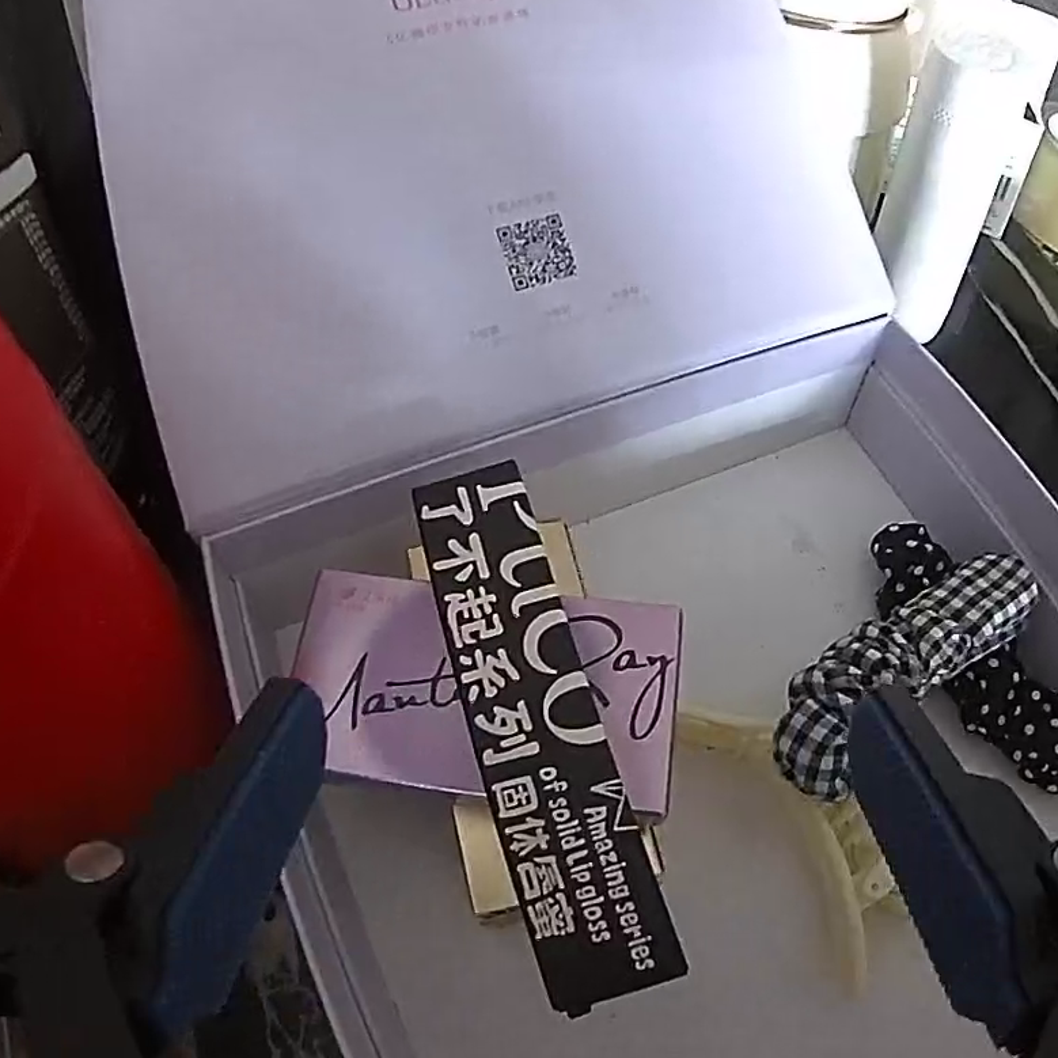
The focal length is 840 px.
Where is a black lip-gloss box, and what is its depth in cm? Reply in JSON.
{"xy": [542, 744], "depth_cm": 15.4}
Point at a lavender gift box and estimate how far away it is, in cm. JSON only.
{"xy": [1041, 545], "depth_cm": 22.1}
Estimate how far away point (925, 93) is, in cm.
25.4
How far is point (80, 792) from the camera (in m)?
0.149
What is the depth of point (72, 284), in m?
0.208
